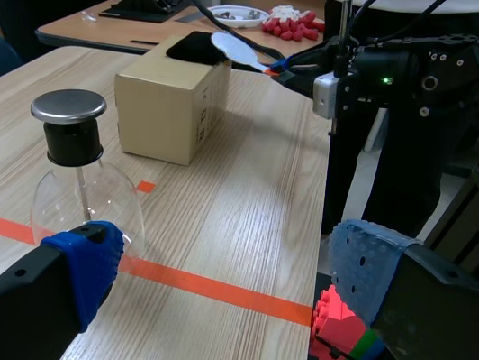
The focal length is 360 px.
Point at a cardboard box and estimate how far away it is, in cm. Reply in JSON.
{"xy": [170, 101], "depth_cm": 40.6}
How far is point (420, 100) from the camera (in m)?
0.40
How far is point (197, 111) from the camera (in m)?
0.43
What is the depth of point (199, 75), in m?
0.42
